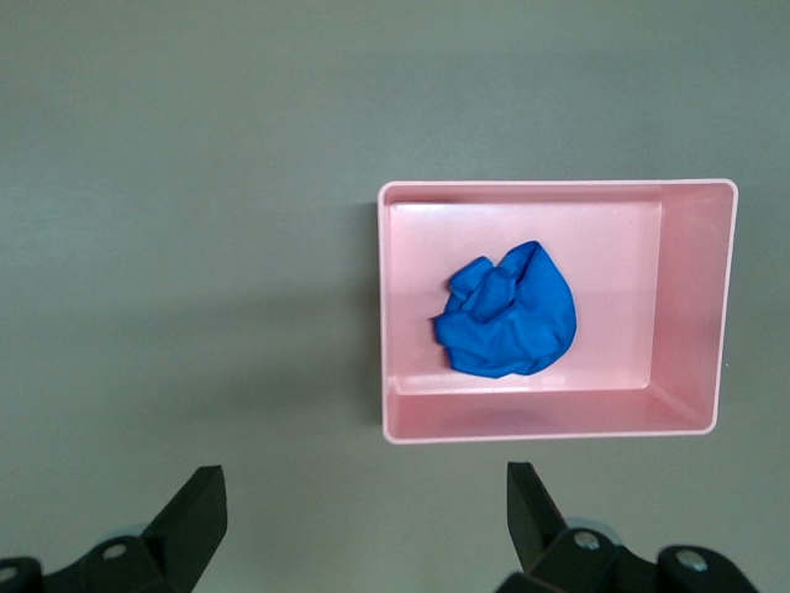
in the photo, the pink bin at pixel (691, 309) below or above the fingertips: Above
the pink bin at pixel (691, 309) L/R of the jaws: Right
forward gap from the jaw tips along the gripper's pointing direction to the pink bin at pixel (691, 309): 321mm
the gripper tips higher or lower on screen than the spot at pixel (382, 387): Lower
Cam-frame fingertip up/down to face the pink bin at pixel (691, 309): Up
